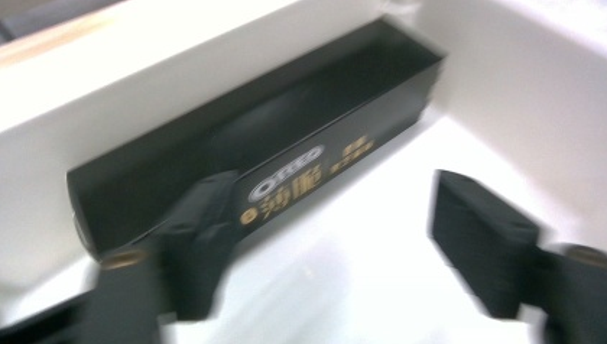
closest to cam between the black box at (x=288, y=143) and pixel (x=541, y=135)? The black box at (x=288, y=143)
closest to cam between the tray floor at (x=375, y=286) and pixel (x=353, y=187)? The tray floor at (x=375, y=286)
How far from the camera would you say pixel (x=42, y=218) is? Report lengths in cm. 14.4 cm
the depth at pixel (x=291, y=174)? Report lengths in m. 0.152 m
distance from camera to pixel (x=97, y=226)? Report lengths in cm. 12.2 cm
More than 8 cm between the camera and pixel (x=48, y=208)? Yes
